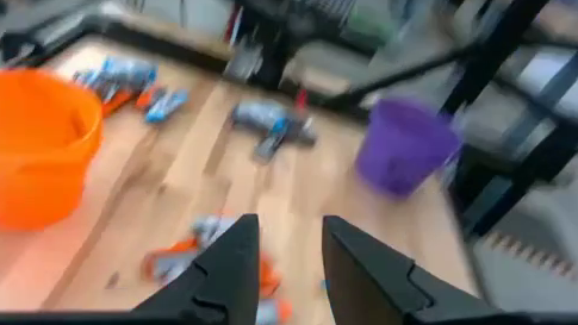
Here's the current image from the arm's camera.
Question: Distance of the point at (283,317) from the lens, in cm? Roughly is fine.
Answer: Looks like 40 cm.

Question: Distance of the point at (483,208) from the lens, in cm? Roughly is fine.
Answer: Looks like 87 cm.

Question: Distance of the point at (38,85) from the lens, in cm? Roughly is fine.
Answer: Looks like 41 cm.

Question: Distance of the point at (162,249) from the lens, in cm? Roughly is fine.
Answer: Looks like 42 cm.

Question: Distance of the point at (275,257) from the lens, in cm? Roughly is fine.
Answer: Looks like 47 cm.

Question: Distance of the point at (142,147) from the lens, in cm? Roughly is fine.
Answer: Looks like 54 cm.

